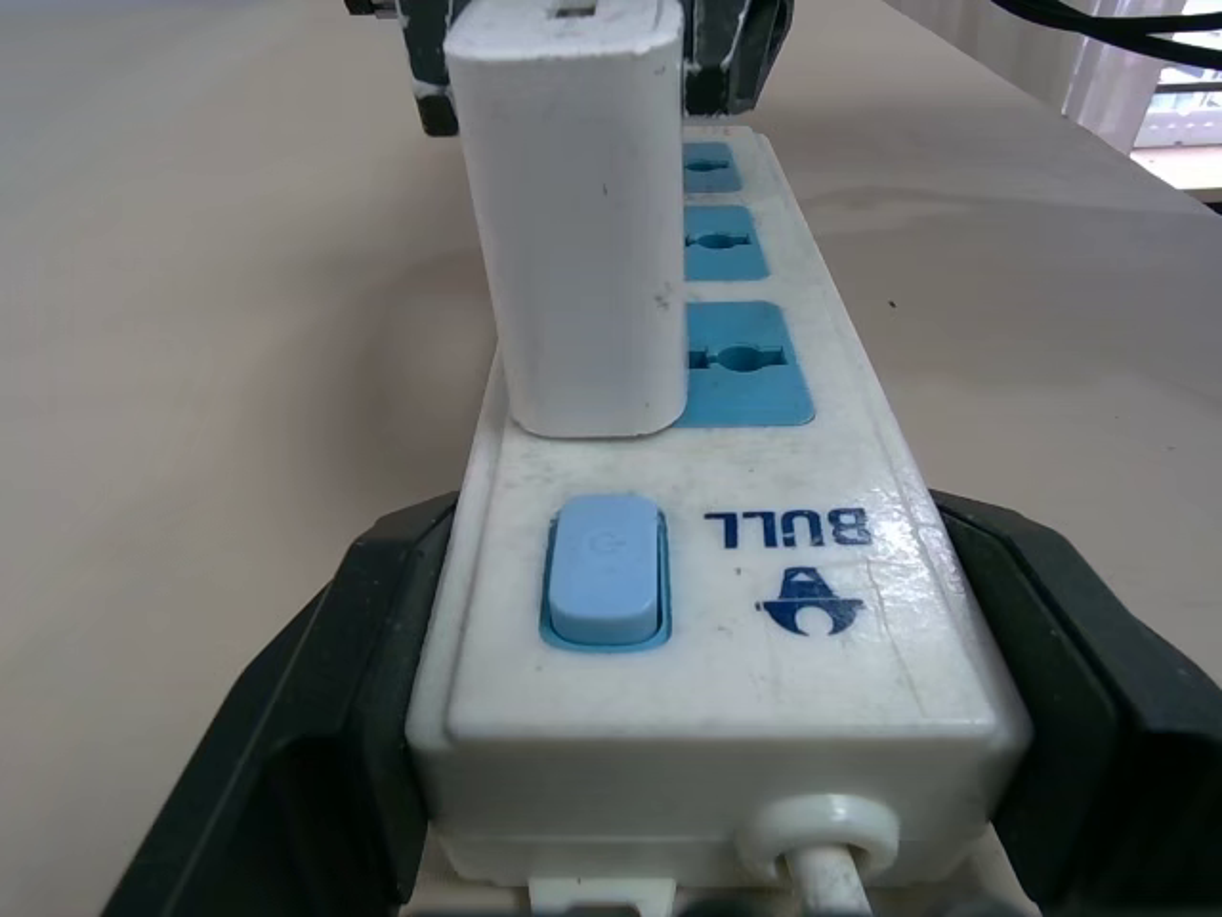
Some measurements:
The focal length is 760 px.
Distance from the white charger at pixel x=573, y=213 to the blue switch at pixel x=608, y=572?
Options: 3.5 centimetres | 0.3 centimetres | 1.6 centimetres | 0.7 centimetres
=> 3.5 centimetres
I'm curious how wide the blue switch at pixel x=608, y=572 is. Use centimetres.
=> 1.1 centimetres
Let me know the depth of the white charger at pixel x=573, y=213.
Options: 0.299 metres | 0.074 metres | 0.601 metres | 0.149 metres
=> 0.074 metres
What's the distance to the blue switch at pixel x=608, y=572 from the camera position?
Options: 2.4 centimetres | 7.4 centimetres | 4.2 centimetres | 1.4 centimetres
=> 7.4 centimetres
